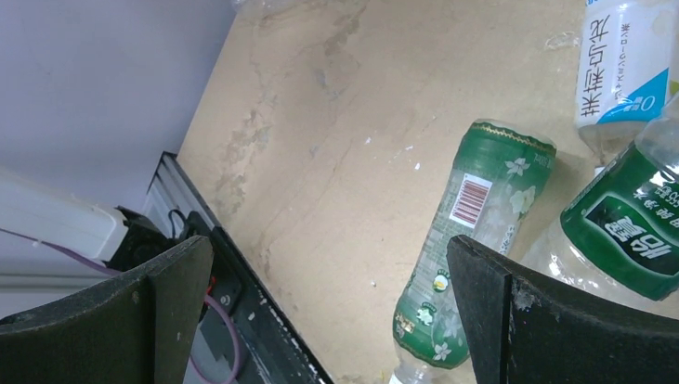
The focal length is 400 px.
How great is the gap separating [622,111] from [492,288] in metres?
0.181

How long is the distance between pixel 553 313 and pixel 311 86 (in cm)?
46.8

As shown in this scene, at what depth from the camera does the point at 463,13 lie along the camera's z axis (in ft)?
1.242

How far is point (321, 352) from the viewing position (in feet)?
1.389

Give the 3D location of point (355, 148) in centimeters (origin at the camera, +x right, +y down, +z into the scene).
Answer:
(1.7, -4.7, 44.2)

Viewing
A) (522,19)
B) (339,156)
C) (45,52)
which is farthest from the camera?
(45,52)

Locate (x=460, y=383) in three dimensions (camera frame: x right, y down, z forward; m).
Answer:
(0.097, 0.154, 0.318)

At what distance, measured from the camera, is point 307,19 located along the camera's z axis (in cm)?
54.2

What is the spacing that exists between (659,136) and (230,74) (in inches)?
23.81

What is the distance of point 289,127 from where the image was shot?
0.529 m

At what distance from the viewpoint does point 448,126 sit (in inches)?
14.50

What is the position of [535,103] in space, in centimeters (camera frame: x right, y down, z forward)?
(15.4, -7.0, 31.9)

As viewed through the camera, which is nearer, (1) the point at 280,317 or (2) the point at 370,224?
(2) the point at 370,224

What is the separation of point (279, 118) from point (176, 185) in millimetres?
287

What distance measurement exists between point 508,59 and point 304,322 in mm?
334

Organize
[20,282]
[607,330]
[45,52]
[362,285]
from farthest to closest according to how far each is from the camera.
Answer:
[20,282] > [45,52] > [362,285] > [607,330]

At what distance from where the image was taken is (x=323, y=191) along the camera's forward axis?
463mm

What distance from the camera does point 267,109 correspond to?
0.571 metres

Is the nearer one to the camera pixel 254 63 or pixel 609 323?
pixel 609 323

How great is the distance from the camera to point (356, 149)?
441 mm

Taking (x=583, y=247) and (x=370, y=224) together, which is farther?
(x=370, y=224)

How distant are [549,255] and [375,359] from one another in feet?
0.685

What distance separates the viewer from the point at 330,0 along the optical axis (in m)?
0.518
